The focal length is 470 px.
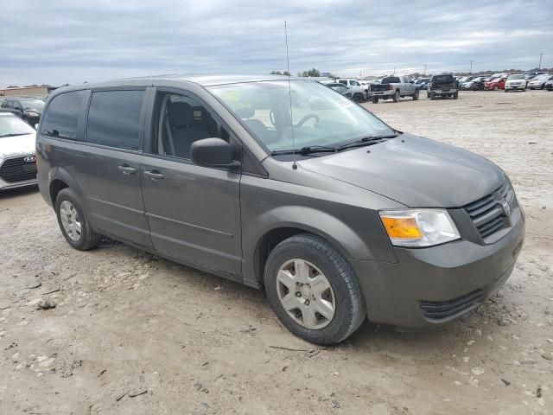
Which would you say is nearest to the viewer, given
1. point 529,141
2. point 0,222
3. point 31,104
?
point 0,222

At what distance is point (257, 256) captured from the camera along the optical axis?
335cm

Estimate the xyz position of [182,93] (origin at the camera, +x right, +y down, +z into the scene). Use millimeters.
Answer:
(-740, -896, 3742)

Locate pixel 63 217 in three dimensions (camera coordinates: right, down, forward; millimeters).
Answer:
(-2404, 112, 5355)

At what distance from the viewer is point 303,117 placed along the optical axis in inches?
152

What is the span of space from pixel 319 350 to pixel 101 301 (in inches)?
79.4

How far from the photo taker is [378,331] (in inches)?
130

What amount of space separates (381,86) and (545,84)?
55.6ft

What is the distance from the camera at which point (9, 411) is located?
8.90 feet

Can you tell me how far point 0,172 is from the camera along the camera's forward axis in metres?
8.34

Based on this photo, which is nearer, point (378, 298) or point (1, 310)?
point (378, 298)

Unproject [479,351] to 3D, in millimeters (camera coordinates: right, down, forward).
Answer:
(1283, 907, 2990)

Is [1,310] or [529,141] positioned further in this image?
[529,141]

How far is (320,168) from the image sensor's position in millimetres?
3045

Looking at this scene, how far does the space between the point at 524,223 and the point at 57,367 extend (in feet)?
10.9

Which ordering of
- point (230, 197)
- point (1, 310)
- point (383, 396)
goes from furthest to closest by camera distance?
1. point (1, 310)
2. point (230, 197)
3. point (383, 396)

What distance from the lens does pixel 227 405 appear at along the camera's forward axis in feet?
8.67

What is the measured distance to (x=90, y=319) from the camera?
3.74 m

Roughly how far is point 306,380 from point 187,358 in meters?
0.82

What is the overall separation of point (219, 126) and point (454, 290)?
196 cm

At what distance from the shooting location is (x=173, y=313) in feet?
12.3

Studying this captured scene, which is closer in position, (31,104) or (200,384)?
(200,384)

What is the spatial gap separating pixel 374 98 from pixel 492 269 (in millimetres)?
32888
